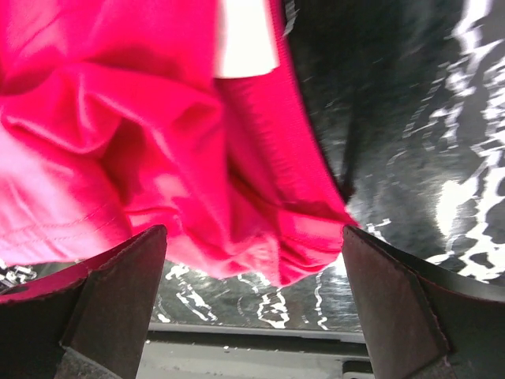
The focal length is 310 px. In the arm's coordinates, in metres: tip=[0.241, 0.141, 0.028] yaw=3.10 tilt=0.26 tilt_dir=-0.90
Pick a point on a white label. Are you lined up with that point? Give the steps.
White label: at (246, 53)
Spot straight below the gripper: (251, 233)
Error right in the image ~ 0.000 m
Error up in the image ~ 0.081 m
Image right, in the arm's axes = (cos(yaw), sin(yaw)) = (cos(3.10), sin(3.10)) = (-0.999, 0.042)
Image up, in the arm's axes = (-sin(yaw), cos(yaw)) = (-0.042, -0.999)
Move = error right * image right + error up * image up = 0.000 * (-0.999, 0.042) + 0.081 * (-0.042, -0.999) = (-0.003, -0.081) m
New position = tip + move = (0.241, 0.141) + (-0.003, -0.081) = (0.238, 0.060) m
Distance to move = sqrt((-0.003)**2 + (-0.081)**2) = 0.081 m
Lined up (within 0.02 m)? 0.081 >= 0.02, so no
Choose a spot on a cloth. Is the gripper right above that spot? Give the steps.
Cloth: at (123, 138)
Spot straight below the gripper: (251, 233)
Error right in the image ~ -0.048 m
Error up in the image ~ 0.051 m
Image right, in the arm's axes = (cos(yaw), sin(yaw)) = (cos(3.10), sin(3.10)) = (-0.999, 0.042)
Image up, in the arm's axes = (-sin(yaw), cos(yaw)) = (-0.042, -0.999)
Move = error right * image right + error up * image up = -0.048 * (-0.999, 0.042) + 0.051 * (-0.042, -0.999) = (0.046, -0.053) m
New position = tip + move = (0.241, 0.141) + (0.046, -0.053) = (0.287, 0.088) m
Distance to move = sqrt(0.046**2 + (-0.053)**2) = 0.070 m
Lined up (within 0.02 m)? 0.070 >= 0.02, so no
